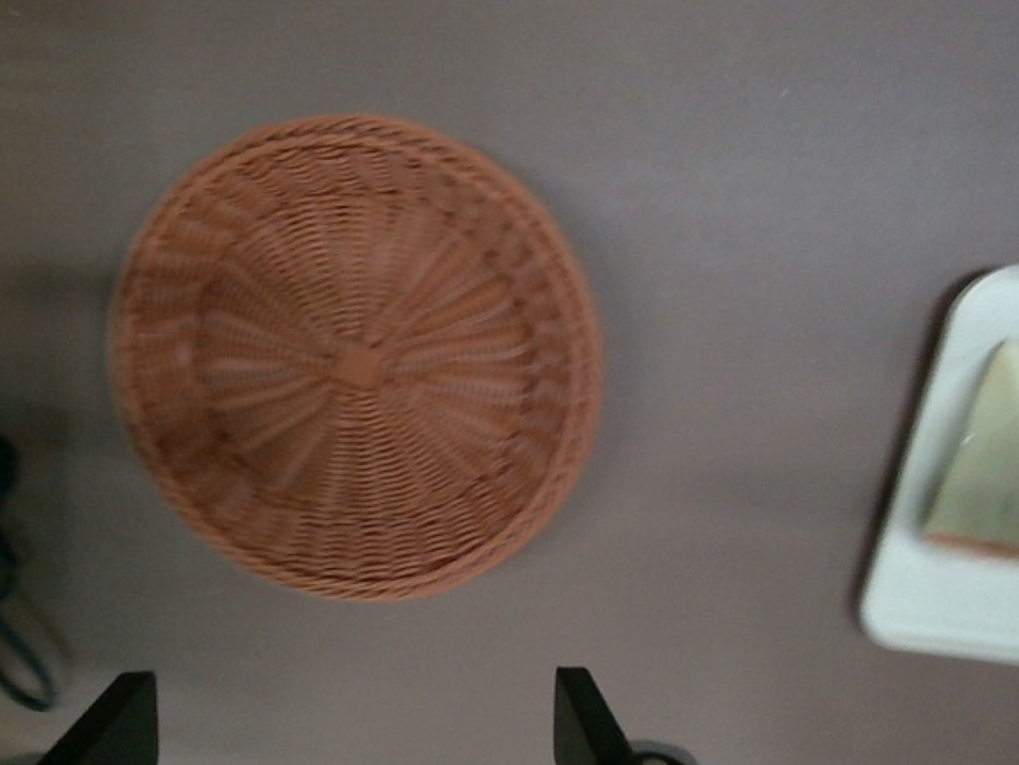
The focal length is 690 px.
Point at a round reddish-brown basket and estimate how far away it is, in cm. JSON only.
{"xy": [357, 343], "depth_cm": 44.5}
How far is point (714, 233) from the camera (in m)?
0.424
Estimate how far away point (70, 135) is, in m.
0.432
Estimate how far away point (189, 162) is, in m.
0.431
